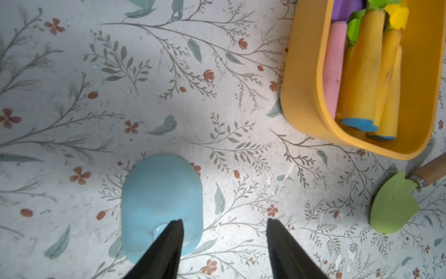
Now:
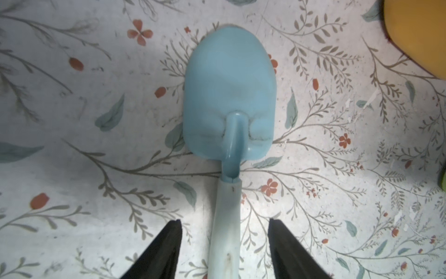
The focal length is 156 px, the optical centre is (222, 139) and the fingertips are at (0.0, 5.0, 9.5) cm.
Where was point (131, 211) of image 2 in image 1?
out of view
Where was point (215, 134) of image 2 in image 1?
[145, 247]
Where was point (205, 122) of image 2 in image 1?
[136, 239]
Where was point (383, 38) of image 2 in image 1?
[288, 125]
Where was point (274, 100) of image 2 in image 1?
[198, 200]
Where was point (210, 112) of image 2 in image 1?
[140, 230]
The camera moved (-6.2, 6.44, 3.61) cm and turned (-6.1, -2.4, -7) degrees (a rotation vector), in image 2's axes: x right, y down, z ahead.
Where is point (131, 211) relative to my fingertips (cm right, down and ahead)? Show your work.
In image 1: out of view, so can't triangulate
Depth by eye: about 11.3 cm
Right of the camera: about -6.5 cm
Down from the camera: about 4.9 cm
Offset = (right, down, depth) - fingertips = (-6.5, 4.9, 11.3) - (0.0, 5.0, 9.5) = (-6.5, -0.1, 1.8) cm
Between the fingers? no
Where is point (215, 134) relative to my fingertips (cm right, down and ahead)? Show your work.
In image 1: (145, 247)
Lens distortion: small, but non-square pixels can throw off triangulation
Depth by eye: about 10.6 cm
Right of the camera = (x - centre x) * depth / focal length = (215 - 222) * 10.6 / 156 = -0.5 cm
Down from the camera = (y - centre y) * depth / focal length = (134 - 139) * 10.6 / 156 = -0.3 cm
Offset = (right, down, depth) - fingertips = (-0.5, -0.3, 10.6) - (0.0, 5.0, 9.5) = (-0.5, -5.3, 1.1) cm
Between the fingers? no
